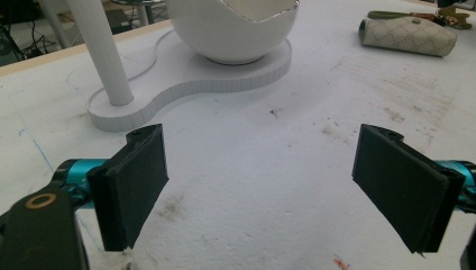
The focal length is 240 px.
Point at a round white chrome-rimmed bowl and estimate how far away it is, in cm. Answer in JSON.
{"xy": [231, 30], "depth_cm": 21.8}
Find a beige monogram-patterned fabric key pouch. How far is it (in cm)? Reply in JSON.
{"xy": [409, 34], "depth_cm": 31.8}
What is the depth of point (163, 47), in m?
0.303
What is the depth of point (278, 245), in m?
0.143
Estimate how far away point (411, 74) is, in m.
0.294
